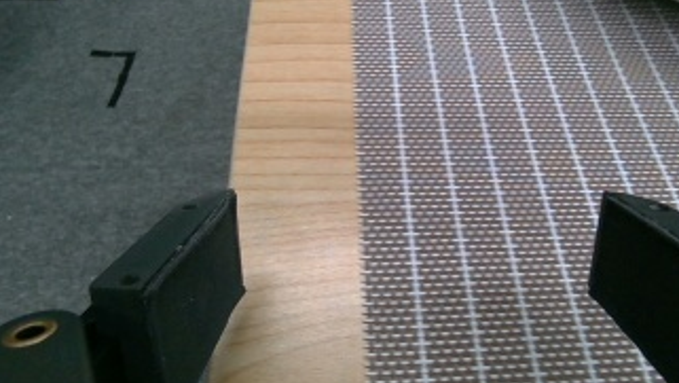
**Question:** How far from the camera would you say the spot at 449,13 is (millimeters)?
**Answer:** 161

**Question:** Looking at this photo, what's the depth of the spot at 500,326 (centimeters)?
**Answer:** 10.6

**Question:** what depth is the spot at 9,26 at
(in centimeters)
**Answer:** 111.9

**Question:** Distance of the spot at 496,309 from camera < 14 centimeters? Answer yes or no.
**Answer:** Yes.

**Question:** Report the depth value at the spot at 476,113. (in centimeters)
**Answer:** 13.8

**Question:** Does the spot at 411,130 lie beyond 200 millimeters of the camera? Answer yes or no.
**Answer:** No.

